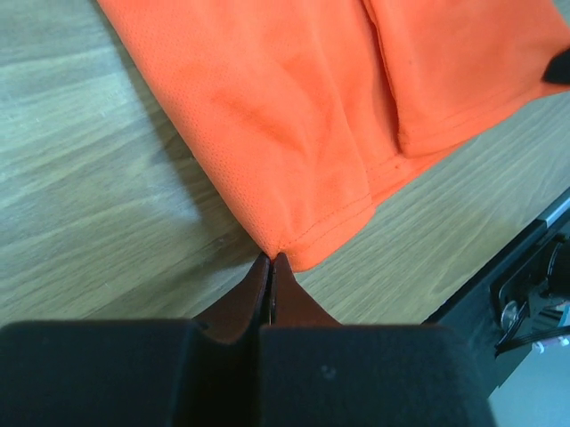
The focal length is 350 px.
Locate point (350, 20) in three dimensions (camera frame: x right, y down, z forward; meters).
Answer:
(0.033, -0.102, 0.179)

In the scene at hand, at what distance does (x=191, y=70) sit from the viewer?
0.444ft

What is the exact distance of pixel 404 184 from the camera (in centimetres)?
21.6

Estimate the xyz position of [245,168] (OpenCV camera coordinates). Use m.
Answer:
(-0.017, -0.020, 0.145)

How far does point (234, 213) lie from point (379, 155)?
0.324 feet

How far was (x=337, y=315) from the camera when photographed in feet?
0.708

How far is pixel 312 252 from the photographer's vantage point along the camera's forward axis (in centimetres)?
16.4

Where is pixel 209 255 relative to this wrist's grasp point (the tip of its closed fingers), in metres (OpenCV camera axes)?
(-0.030, -0.001, 0.016)

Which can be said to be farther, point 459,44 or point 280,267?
point 459,44

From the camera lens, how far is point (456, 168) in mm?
258

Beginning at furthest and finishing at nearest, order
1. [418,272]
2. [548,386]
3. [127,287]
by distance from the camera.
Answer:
[548,386], [418,272], [127,287]

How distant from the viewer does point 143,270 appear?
15.1 centimetres

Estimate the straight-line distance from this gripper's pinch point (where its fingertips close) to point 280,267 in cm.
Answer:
2.4

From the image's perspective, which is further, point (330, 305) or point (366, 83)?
point (330, 305)

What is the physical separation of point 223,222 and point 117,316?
61 mm

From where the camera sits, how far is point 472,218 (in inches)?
10.97

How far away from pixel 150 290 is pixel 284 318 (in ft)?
0.309

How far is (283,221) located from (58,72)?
0.102m

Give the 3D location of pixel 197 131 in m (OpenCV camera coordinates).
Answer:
(-0.035, -0.034, 0.137)

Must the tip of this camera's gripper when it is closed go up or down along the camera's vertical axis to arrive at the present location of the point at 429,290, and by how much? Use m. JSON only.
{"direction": "down", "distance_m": 0.036}

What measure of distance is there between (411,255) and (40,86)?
22.5 cm

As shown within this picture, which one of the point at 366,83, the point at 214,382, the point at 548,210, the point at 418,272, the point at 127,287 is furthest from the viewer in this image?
the point at 548,210

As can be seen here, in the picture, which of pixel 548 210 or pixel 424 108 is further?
pixel 548 210

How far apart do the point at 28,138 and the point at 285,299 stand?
10.8 centimetres

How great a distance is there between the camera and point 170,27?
131 mm

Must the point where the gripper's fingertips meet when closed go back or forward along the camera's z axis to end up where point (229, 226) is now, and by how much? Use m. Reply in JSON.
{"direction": "forward", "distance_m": 0.020}

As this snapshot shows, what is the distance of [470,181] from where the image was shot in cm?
27.0
